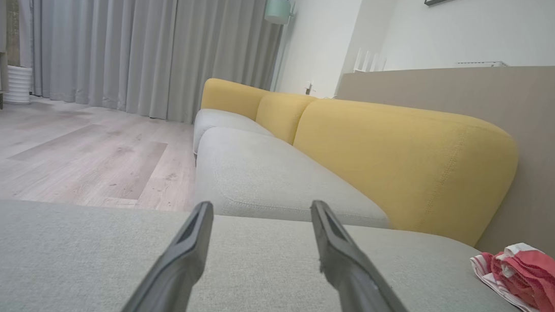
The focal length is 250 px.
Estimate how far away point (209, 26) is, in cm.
313.4
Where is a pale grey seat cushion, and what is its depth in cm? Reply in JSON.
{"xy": [259, 179], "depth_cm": 71.3}
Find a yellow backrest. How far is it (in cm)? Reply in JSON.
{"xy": [429, 160], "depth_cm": 72.2}
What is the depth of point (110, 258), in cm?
27.0
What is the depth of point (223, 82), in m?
2.690
